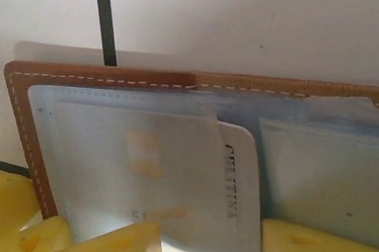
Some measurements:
Is the closest approach of the TCP's axis to the pale grey credit card at (203, 180) within 32 millimetres? Write 1 for yes and 0 for no. Answer: 1
Estimate the distance between the camera and the pale grey credit card at (203, 180). (in millimetres) Answer: approx. 92 millimetres
